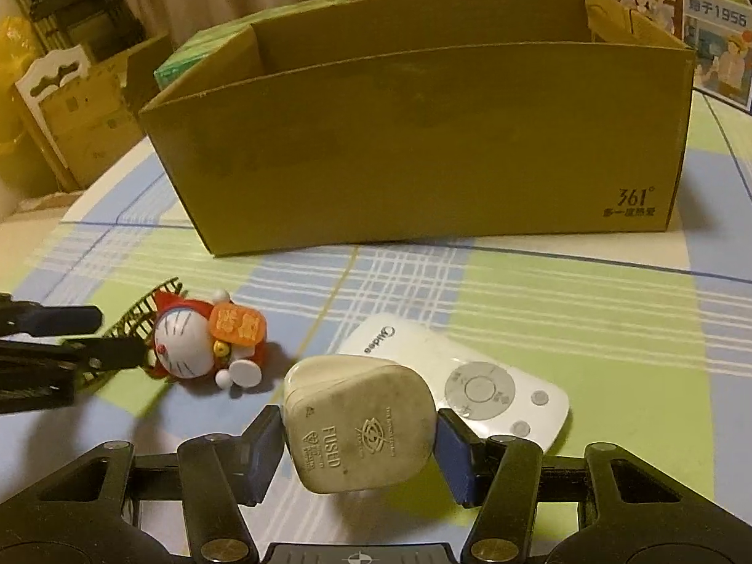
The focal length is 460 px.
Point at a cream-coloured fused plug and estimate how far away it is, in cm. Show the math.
Location: (360, 430)
Edge pixels: (284, 430), (436, 412)
Span in pixels = sqrt((436 - 284)**2 + (430 - 412)**2) = 153 px
Real span ~ 4.2 cm
Distance = focal length * real span / span in pixels = 460 * 4.2 / 153 = 12.6 cm
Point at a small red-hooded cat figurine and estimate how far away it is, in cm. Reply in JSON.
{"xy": [204, 341], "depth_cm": 23.6}
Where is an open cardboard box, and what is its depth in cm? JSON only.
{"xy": [422, 128], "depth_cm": 24.1}
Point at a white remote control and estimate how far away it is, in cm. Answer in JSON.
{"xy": [477, 381], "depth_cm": 20.4}
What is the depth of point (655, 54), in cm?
17.7
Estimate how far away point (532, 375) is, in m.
0.201
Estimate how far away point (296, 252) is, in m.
0.327
